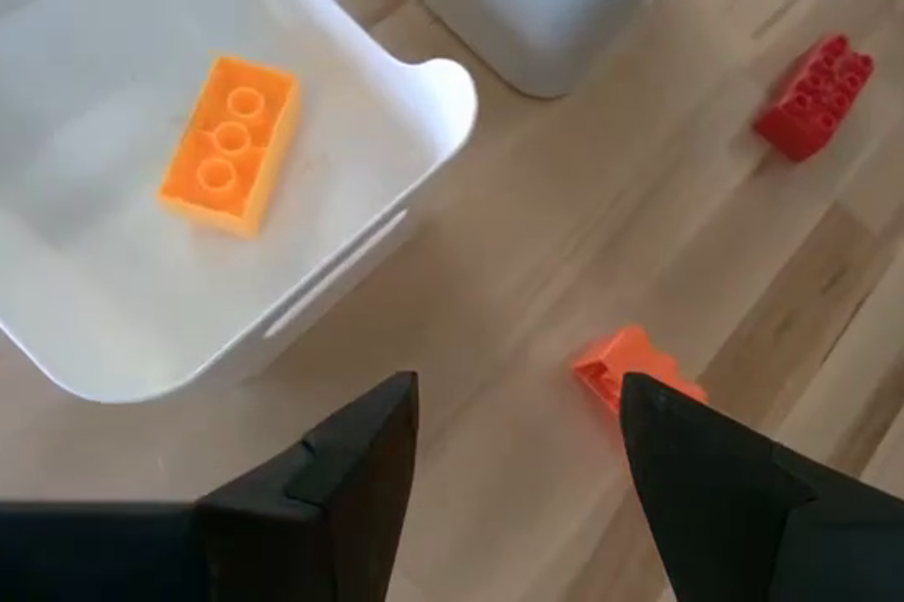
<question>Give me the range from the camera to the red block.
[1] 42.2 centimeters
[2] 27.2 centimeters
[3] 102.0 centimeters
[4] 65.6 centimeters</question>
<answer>2</answer>
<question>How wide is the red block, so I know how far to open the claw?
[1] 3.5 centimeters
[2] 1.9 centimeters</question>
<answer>1</answer>
